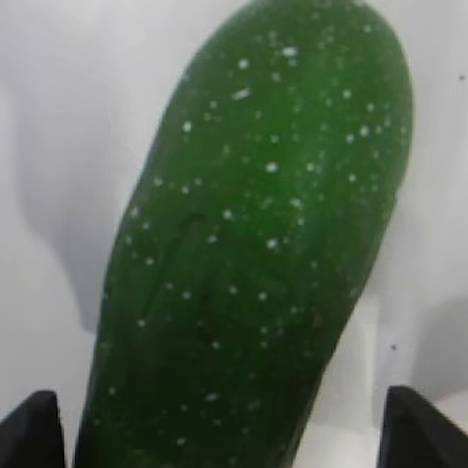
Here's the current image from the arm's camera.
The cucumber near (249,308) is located 0.036 metres from the end effector's fingertips.
